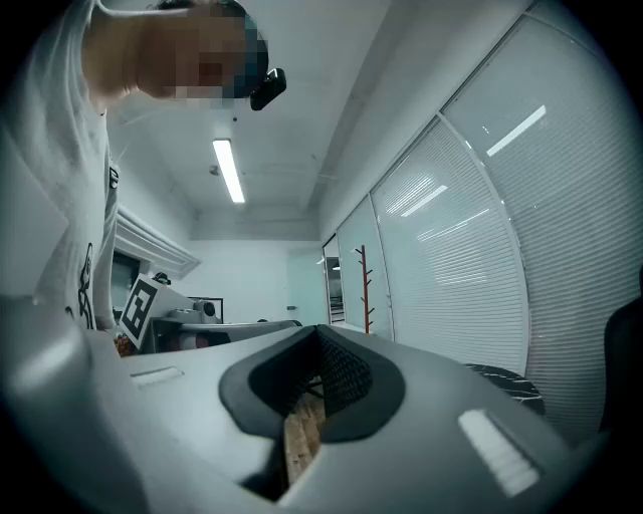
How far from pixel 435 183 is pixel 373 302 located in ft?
4.582

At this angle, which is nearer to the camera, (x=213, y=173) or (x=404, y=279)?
(x=404, y=279)

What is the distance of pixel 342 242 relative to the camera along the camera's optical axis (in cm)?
265.5

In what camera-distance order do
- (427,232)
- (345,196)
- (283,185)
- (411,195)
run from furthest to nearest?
(283,185), (345,196), (411,195), (427,232)

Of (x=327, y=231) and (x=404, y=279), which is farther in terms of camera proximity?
(x=327, y=231)

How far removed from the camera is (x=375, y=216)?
170.5 cm

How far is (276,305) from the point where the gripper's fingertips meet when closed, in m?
3.421

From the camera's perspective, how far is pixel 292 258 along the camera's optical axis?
142.02 inches

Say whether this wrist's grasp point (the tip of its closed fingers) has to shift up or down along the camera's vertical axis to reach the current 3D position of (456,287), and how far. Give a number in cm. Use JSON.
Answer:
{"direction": "down", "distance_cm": 17.6}

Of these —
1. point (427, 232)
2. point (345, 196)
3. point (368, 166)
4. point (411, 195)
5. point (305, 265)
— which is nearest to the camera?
point (427, 232)

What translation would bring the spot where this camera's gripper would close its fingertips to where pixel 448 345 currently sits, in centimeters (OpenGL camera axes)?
(91.5, -59.8, -66.9)

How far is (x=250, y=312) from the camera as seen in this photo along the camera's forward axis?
3032 millimetres

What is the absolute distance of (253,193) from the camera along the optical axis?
10.458 ft

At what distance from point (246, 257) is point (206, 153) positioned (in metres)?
2.301

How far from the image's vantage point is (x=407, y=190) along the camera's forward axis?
1225 millimetres

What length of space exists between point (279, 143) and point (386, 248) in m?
2.266

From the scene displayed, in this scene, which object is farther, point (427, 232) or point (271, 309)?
point (271, 309)

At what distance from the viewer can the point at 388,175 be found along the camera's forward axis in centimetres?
145.3

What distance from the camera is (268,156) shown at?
229.0 cm

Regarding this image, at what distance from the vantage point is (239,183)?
1963 millimetres

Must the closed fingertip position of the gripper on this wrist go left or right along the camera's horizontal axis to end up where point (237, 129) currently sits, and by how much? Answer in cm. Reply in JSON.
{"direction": "left", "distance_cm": 120.4}

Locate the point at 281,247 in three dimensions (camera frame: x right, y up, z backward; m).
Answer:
(-0.925, 0.153, -3.619)

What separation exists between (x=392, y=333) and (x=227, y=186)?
112.75 inches

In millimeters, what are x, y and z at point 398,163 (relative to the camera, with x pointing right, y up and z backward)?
(789, 912, -1289)

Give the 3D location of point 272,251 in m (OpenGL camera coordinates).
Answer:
(-1.130, 0.054, -3.543)

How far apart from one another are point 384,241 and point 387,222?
0.207m

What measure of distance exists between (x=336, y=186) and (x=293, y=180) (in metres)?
0.915
